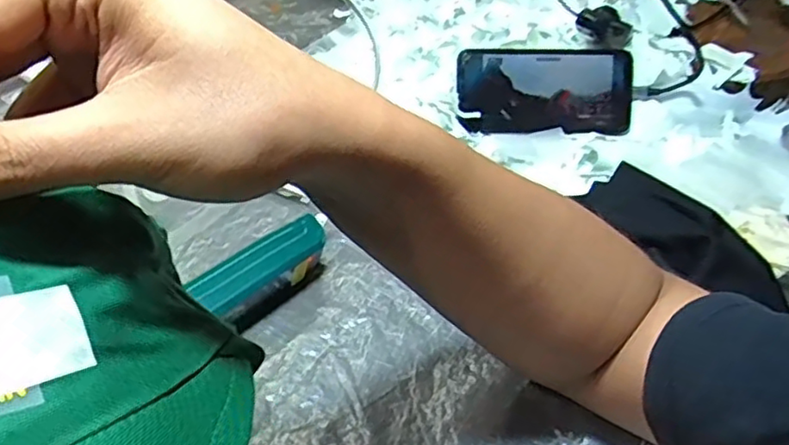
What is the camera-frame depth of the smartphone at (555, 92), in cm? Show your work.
Opposite edges: (457, 91), (632, 93)
Actual span parallel to the image plane ~ 16.4 cm
Apparent span = sqrt((632 - 457)**2 + (93 - 91)**2) = 175 px
Focal length ~ 640 px
Depth = focal length * actual span / apparent span = 640 * 16.4 / 175 = 60.0 cm
